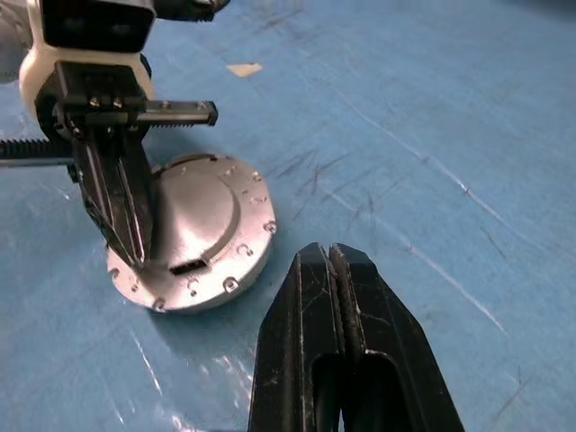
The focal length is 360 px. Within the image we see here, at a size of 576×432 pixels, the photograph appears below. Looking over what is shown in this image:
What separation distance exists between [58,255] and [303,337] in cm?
22.8

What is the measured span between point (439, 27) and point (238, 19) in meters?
0.22

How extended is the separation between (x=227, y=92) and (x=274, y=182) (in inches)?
4.94

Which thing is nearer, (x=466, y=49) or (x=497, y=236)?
(x=497, y=236)

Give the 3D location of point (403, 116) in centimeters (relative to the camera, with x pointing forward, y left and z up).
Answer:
(28.1, -9.7, 8.2)

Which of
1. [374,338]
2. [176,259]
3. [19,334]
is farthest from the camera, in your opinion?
[19,334]

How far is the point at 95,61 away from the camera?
165mm

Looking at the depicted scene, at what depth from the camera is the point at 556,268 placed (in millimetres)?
198

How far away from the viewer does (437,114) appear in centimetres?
27.9

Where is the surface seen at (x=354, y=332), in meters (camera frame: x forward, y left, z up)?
(0.065, -0.013, -0.021)

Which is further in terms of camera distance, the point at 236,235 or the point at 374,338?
the point at 236,235

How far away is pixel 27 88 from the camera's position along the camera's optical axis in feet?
0.53

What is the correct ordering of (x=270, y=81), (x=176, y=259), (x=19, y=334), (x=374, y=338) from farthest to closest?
(x=270, y=81) → (x=19, y=334) → (x=176, y=259) → (x=374, y=338)

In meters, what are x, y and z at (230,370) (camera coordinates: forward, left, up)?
(0.183, 0.026, -0.078)

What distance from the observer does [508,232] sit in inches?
8.39

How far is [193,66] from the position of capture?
0.36 metres

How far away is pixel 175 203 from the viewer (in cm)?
18.5

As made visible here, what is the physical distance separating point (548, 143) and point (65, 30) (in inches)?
11.96

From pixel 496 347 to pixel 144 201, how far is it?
184 millimetres

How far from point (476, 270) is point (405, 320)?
15.9cm

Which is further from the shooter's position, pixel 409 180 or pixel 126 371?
pixel 409 180

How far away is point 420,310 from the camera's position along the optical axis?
0.19 metres

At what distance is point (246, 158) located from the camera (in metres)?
0.27
